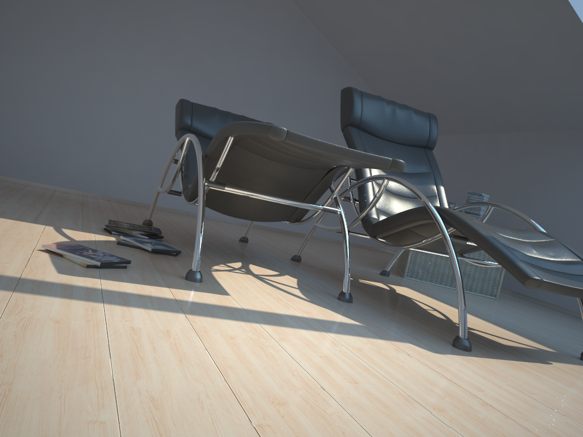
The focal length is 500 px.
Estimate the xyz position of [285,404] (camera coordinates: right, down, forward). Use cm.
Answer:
(-1, 41, 110)

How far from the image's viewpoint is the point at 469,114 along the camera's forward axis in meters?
5.12

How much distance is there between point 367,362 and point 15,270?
3.95 feet

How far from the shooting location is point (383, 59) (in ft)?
17.4

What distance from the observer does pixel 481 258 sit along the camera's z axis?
3948mm

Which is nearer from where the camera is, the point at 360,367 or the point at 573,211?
the point at 360,367

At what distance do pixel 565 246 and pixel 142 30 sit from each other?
169 inches

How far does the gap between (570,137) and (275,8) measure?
324cm

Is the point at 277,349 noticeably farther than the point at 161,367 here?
Yes

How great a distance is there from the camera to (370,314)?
7.50 feet

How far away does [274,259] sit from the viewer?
11.3 feet

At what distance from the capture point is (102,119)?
4.97 metres

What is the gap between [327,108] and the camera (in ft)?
19.3

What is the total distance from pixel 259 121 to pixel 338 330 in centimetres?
227

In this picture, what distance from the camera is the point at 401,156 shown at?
3.42m

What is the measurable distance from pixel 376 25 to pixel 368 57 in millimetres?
597

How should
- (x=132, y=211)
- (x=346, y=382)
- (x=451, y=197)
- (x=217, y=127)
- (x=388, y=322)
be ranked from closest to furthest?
1. (x=346, y=382)
2. (x=388, y=322)
3. (x=217, y=127)
4. (x=132, y=211)
5. (x=451, y=197)

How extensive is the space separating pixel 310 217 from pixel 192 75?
304cm

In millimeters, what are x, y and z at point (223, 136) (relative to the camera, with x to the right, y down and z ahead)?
(-313, -376, 2322)

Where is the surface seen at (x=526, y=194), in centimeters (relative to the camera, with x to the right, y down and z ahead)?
(214, -22, 460)

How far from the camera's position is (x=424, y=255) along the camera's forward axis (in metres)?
4.00

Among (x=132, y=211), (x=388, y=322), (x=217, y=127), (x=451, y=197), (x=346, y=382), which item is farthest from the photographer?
(x=451, y=197)
